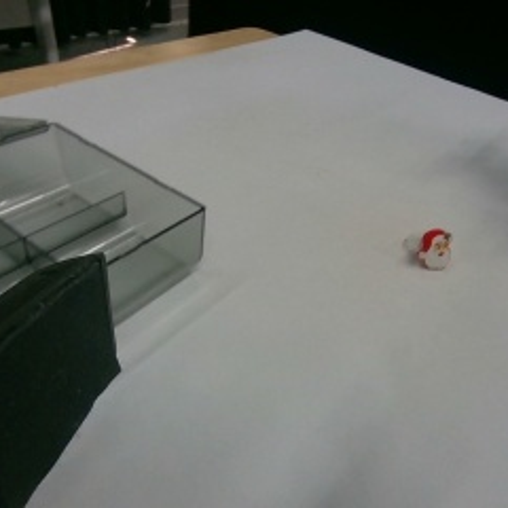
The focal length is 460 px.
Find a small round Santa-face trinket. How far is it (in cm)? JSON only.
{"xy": [430, 246], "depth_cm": 28.4}
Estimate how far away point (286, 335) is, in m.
0.234
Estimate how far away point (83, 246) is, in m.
0.256
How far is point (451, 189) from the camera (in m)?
0.379
